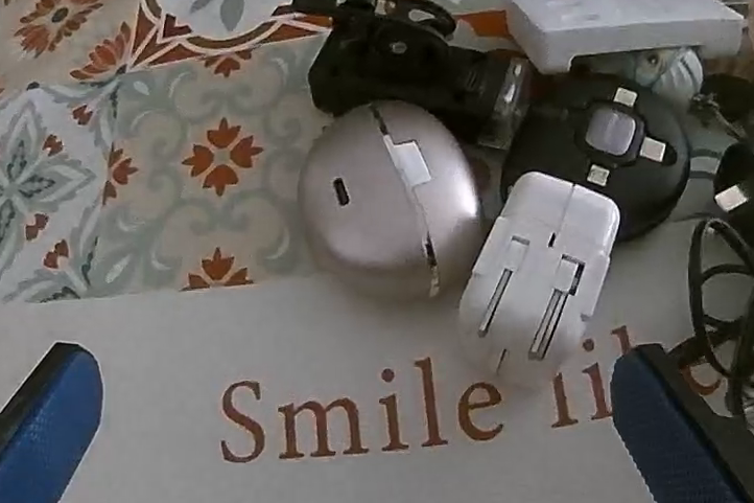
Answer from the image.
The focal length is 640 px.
> Is the 39 millimetres opening of the gripper wide enough for the silver rounded case @ (389, 207)?
no
> Quick one: in the image, is the silver rounded case @ (389, 207) down or up from the black clip-like gadget?
down
